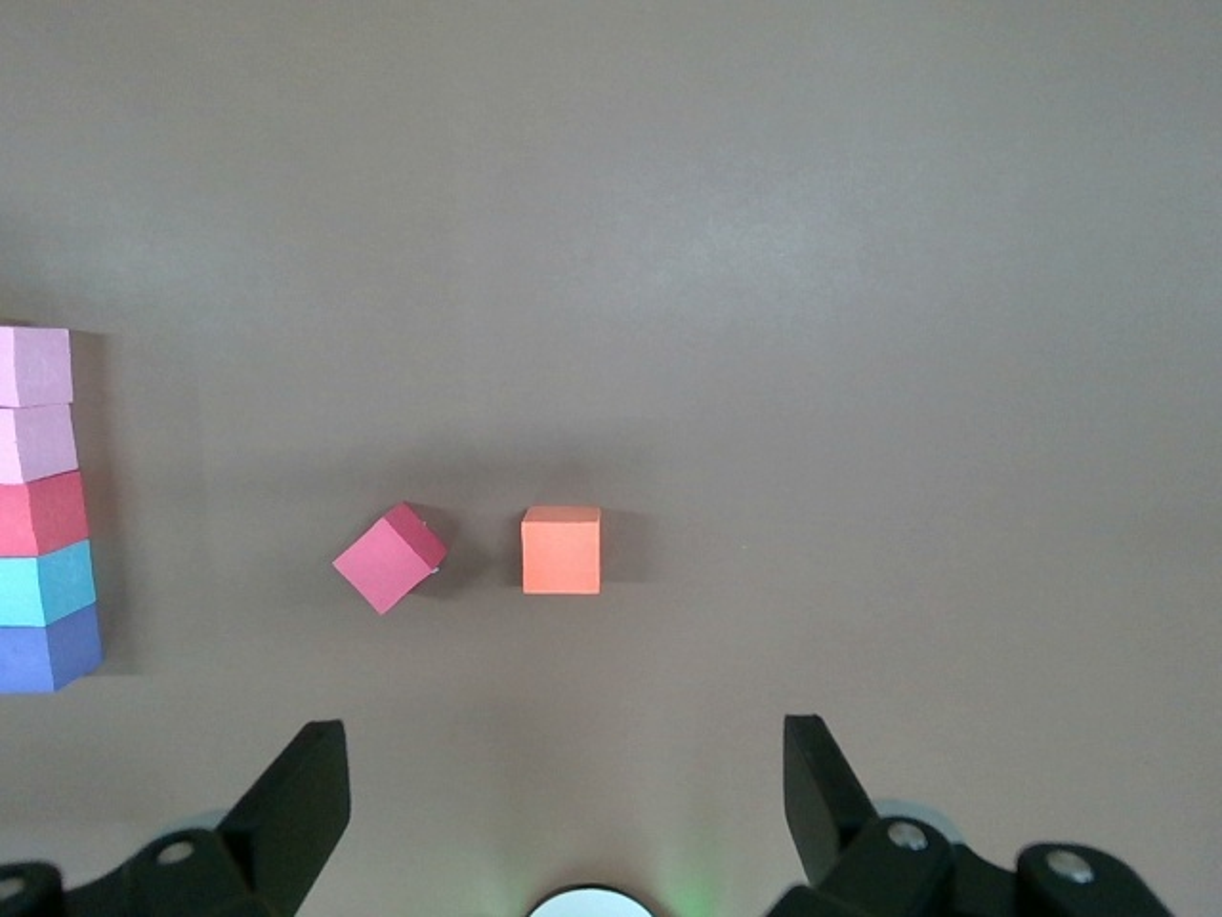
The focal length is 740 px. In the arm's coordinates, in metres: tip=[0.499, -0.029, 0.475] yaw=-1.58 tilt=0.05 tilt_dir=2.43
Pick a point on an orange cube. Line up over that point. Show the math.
Orange cube: pixel (562, 535)
Going straight down, the gripper lands at: (615, 445)
Error right in the image ≈ -0.042 m
Error up in the image ≈ -0.065 m
Image right, in the arm's axes = (cos(yaw), sin(yaw)) = (cos(-1.58), sin(-1.58)) = (-0.009, -1.000)
Image up, in the arm's axes = (-sin(yaw), cos(yaw)) = (1.000, -0.009)
Move = error right × image right + error up × image up = -0.042 × (-0.009, -1.000) + (-0.065) × (1.000, -0.009) = (-0.065, 0.043) m
New position = tip + move = (0.499, -0.029) + (-0.065, 0.043) = (0.434, 0.014) m
Distance to move = √((-0.065)² + 0.043²) = 0.078 m
Already lined up (within 0.02 m)? 0.078 ≥ 0.02, so no
